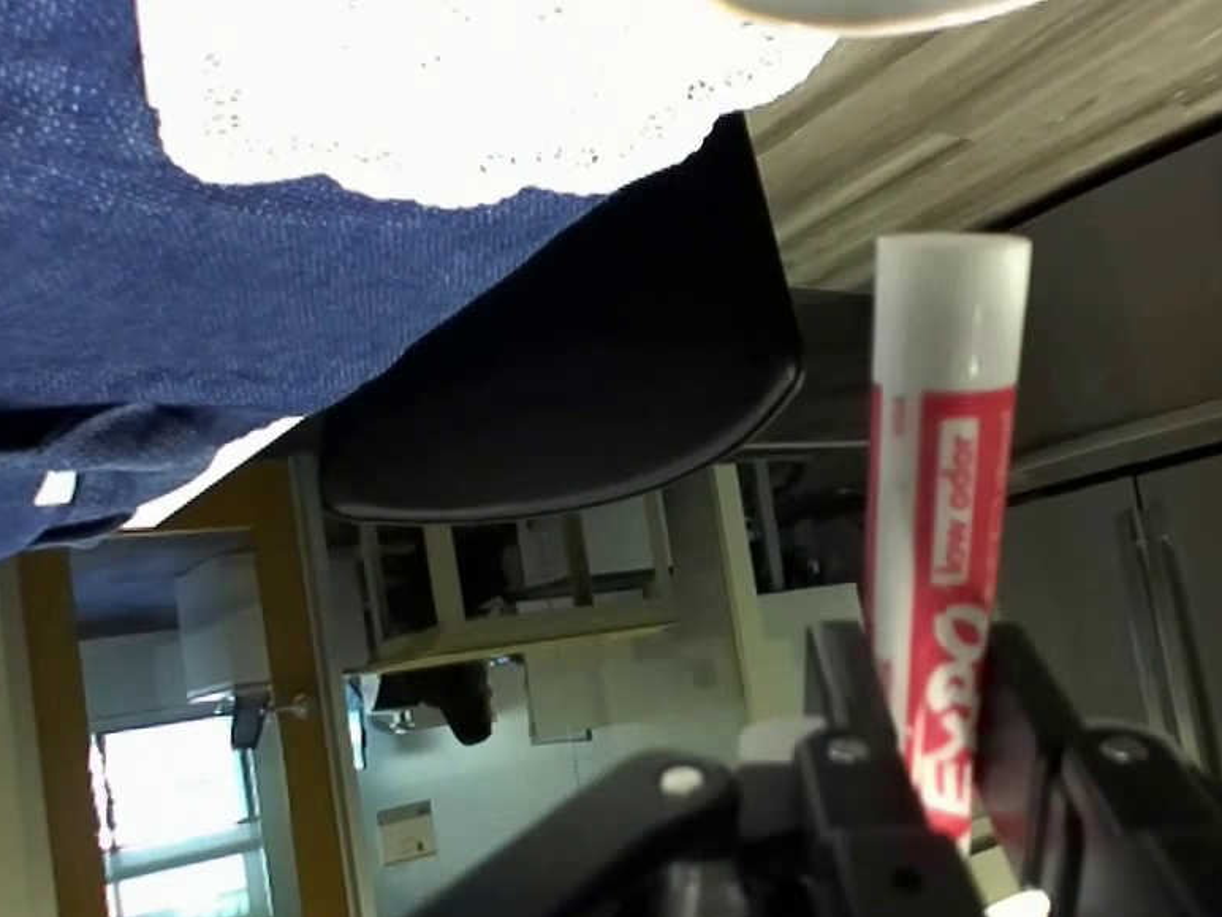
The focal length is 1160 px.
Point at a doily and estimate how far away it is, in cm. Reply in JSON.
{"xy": [444, 100], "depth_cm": 44.5}
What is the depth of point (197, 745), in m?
4.549
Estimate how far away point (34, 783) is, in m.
3.981
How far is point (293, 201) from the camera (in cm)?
50.4
